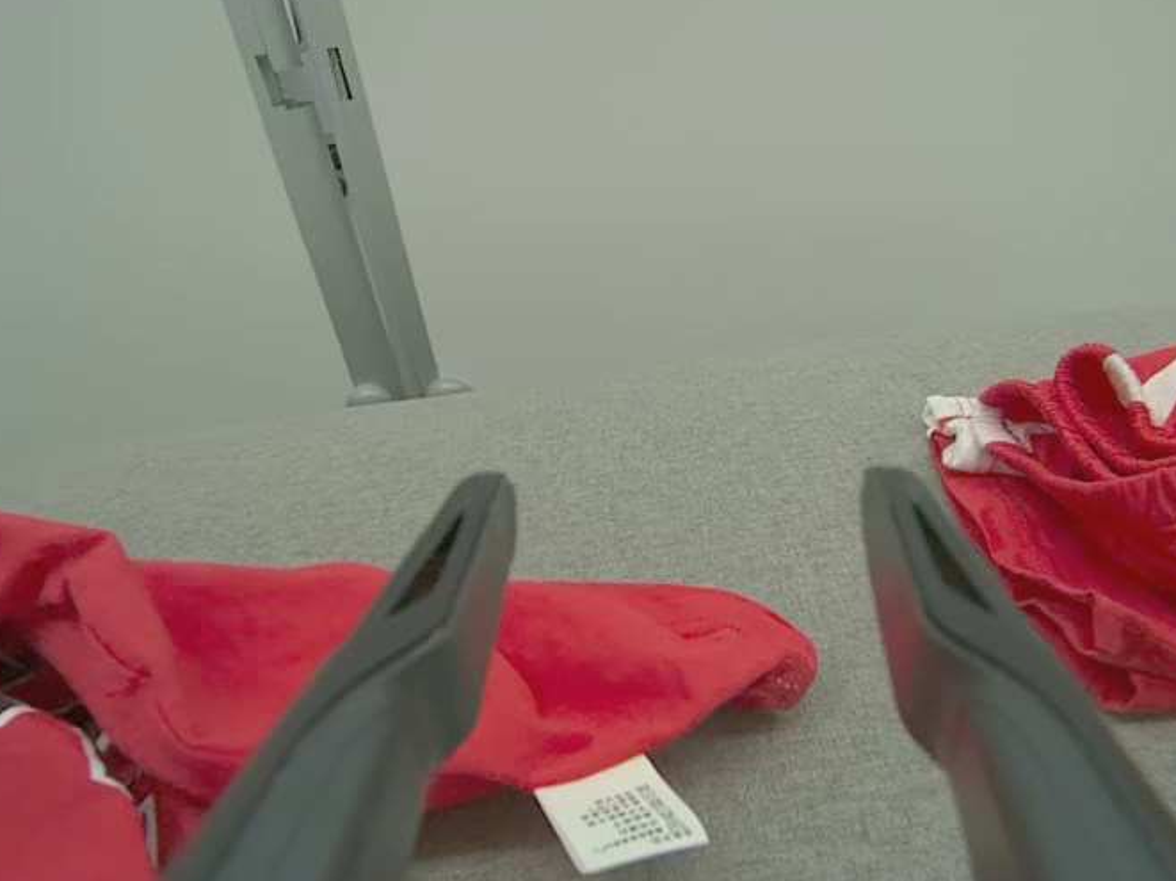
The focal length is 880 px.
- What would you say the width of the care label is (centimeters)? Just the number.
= 3
